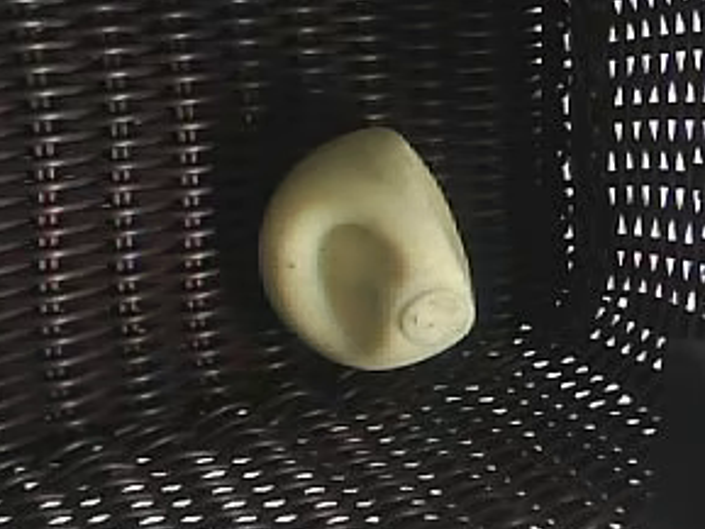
how far away is the spot at (284, 166) from the camera in this shot
a. 22.2 cm
b. 33.5 cm
b
Give me the range from the camera to the spot at (374, 174).
a. 15.1 cm
b. 7.1 cm
c. 32.1 cm
d. 68.1 cm
c
Compare the depth of the spot at (489, 257) and the spot at (15, 310); which is closer to the camera?
a. the spot at (489, 257)
b. the spot at (15, 310)
b
Quick check: how far is the spot at (215, 120) from the spot at (15, 310)?
a. 4.6 cm
b. 6.9 cm
b
Let me know the depth of the spot at (67, 218).
a. 30.3 cm
b. 64.1 cm
a
how far away is the spot at (215, 120) from the camera in this shot
a. 134.4 cm
b. 65.7 cm
c. 275.1 cm
d. 32.1 cm
d
